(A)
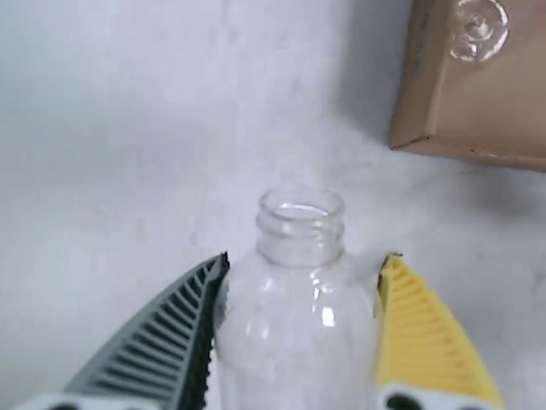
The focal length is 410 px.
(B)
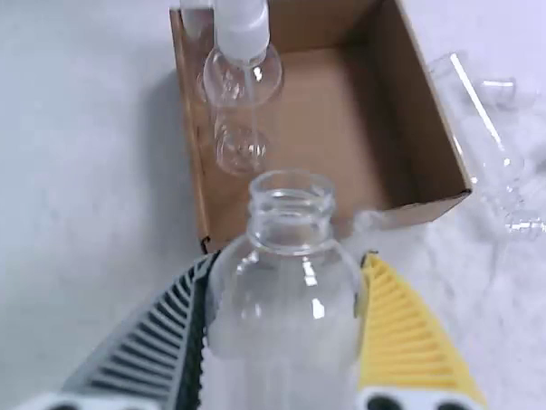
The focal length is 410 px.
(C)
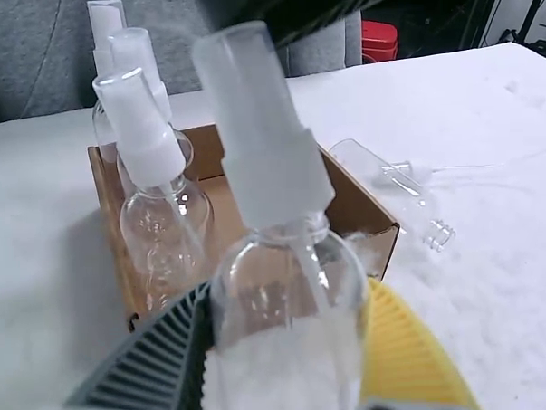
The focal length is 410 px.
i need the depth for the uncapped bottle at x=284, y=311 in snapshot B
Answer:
108 mm
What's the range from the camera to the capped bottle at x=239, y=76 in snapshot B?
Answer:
212 mm
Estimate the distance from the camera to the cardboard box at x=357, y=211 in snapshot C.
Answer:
310 mm
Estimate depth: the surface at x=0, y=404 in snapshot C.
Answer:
232 mm
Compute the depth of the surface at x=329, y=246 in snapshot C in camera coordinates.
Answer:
144 mm
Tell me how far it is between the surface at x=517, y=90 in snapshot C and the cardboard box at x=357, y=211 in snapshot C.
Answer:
390 mm
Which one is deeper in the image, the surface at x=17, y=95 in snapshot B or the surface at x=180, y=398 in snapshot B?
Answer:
the surface at x=17, y=95 in snapshot B
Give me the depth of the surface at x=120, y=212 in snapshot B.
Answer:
272 mm
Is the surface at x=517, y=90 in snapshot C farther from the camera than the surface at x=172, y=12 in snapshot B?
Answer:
yes
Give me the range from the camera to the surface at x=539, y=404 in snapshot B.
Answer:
234 mm
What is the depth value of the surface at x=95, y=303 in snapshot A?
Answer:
227 mm
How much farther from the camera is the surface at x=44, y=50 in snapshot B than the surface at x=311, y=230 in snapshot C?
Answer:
202 mm
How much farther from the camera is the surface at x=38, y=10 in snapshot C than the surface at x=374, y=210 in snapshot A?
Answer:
210 mm
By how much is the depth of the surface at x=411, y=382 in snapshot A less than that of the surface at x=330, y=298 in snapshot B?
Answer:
28 mm
